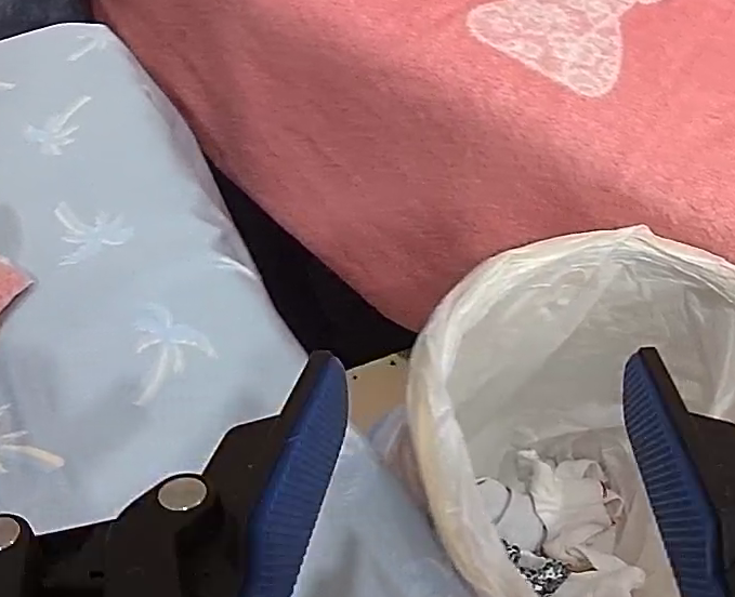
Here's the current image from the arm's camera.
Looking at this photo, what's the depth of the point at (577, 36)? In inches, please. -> 15.8 inches
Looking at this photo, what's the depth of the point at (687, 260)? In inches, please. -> 13.2 inches
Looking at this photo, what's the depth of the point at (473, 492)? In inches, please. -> 9.8 inches
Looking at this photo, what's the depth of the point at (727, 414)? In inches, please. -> 14.3 inches
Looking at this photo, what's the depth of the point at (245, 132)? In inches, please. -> 21.0 inches
